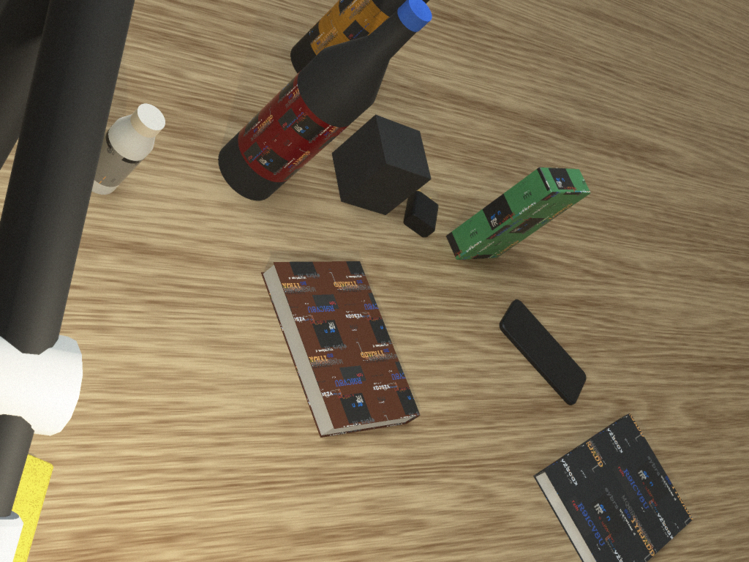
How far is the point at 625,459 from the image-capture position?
148.3 centimetres

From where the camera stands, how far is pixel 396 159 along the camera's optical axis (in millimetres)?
1352

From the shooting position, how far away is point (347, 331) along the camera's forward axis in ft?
4.095

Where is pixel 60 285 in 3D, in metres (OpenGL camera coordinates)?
(-0.165, -0.002, -0.604)

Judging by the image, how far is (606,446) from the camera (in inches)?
57.87

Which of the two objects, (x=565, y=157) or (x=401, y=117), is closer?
(x=401, y=117)

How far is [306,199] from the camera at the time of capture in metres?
1.349

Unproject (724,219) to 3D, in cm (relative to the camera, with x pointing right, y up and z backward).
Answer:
(63.6, 11.1, -209.1)

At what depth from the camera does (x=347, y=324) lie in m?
1.253

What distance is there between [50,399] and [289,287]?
0.629 metres

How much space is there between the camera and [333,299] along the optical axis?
1258mm

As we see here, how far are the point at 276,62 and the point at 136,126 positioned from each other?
393 mm

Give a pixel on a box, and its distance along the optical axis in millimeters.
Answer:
[518, 213], 1416 millimeters

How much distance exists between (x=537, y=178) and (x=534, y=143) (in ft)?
1.272

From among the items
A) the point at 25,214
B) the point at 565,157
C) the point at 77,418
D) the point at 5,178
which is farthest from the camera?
the point at 565,157

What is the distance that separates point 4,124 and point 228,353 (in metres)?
0.515

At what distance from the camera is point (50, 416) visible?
60.6cm

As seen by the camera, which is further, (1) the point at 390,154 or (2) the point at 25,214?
(1) the point at 390,154
